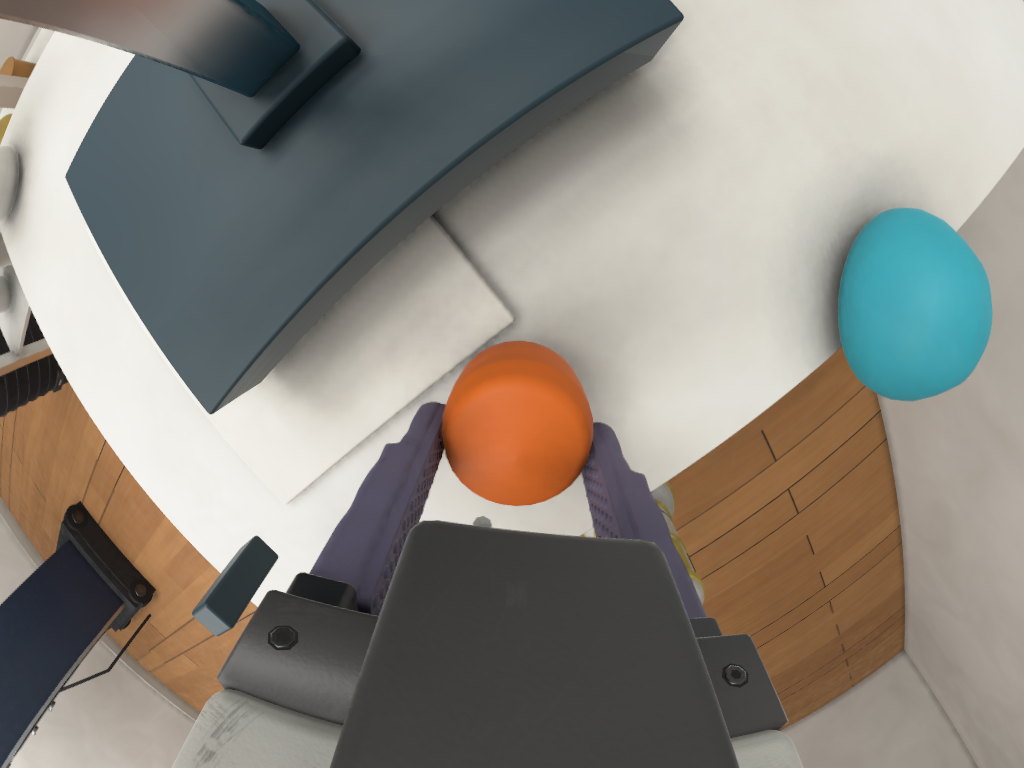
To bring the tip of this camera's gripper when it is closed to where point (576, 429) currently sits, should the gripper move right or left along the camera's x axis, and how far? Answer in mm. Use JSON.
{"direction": "right", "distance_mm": 19}

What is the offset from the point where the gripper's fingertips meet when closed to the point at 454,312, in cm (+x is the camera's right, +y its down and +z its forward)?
(-2.7, -5.1, 2.4)

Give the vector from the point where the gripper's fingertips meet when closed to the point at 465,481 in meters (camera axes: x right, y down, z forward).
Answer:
(-0.017, 0.014, -0.024)

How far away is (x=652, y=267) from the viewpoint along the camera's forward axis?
0.186m

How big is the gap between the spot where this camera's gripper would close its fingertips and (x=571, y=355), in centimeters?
5.4

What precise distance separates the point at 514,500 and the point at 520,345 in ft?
0.184

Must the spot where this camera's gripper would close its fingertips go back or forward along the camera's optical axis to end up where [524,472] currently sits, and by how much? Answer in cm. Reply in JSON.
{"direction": "back", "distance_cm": 3.1}

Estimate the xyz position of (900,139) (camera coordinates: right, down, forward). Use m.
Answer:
(0.230, -0.145, 0.150)

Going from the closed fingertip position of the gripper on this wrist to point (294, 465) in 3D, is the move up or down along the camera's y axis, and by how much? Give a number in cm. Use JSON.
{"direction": "down", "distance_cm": 2.8}

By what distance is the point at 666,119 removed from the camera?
0.163 meters

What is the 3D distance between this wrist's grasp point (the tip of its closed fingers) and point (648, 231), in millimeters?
108

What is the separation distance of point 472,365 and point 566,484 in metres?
0.053

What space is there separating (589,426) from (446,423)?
0.047m

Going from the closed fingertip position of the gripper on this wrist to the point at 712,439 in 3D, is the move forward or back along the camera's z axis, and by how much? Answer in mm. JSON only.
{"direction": "forward", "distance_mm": 46}

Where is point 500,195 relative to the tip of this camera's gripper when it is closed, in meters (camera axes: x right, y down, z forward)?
(-0.006, -0.102, 0.010)

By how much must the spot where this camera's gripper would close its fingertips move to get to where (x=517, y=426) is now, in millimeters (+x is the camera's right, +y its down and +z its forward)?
(0, -6, -35)

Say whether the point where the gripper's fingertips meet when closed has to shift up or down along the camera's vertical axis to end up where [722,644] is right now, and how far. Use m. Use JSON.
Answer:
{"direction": "down", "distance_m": 0.023}

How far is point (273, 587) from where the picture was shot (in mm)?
264

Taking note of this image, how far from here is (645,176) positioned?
0.565 ft

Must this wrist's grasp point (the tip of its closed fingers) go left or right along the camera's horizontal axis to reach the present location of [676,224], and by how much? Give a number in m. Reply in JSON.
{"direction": "right", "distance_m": 0.074}
